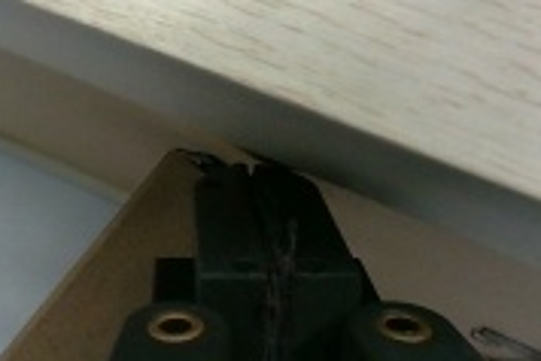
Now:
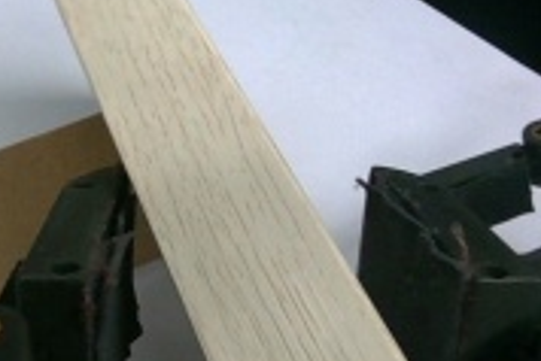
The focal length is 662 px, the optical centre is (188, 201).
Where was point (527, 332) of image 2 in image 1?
on the gripper
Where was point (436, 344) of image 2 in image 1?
on the gripper
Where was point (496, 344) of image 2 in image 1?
on the gripper
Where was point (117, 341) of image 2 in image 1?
on the gripper
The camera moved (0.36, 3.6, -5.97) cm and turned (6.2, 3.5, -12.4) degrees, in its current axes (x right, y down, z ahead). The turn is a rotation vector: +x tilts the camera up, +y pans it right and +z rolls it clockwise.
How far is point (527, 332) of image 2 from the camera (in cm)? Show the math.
In image 1: it moves with the camera, so can't triangulate
Depth by eye ≈ 7.5 cm
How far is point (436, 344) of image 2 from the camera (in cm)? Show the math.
In image 1: it moves with the camera, so can't triangulate
Depth by eye ≈ 8.1 cm
